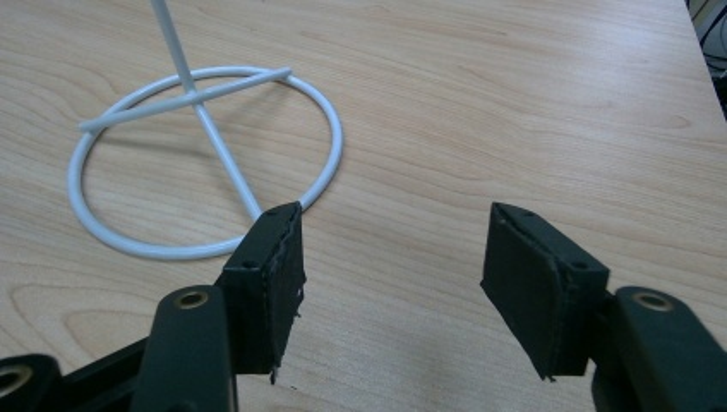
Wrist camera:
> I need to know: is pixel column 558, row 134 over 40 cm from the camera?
No
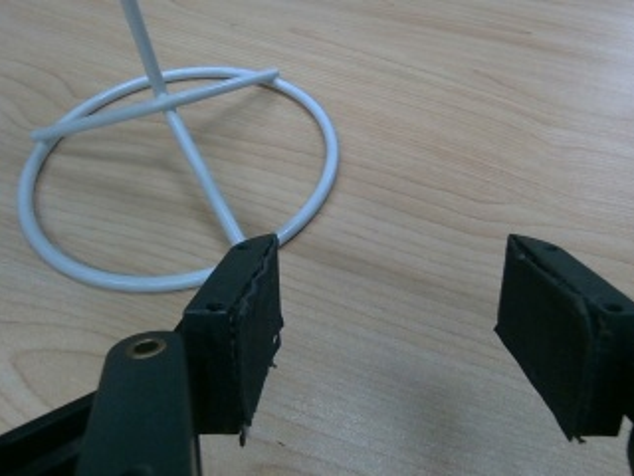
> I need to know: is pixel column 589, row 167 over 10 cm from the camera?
Yes
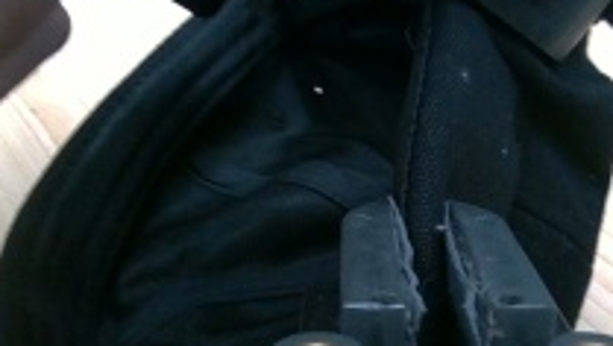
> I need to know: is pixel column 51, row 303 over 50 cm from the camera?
No
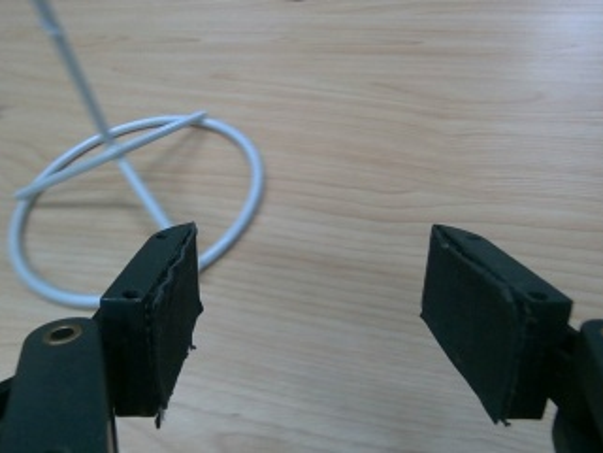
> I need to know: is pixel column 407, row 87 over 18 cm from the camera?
Yes
